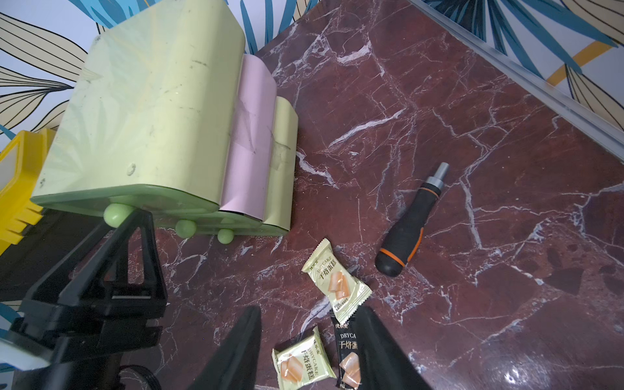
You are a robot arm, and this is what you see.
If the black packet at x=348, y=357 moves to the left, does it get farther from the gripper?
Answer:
No.
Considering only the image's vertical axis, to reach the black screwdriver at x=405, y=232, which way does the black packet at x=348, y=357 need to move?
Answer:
Up.
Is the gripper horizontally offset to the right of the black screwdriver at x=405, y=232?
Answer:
No.
